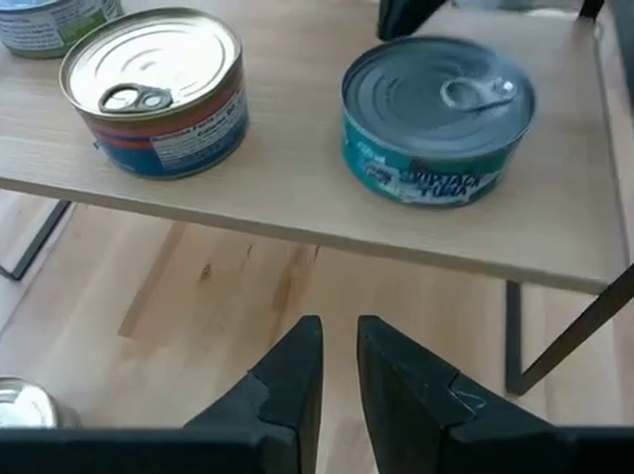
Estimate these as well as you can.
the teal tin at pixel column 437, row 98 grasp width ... 7.8cm
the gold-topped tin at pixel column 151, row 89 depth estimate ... 20.2cm
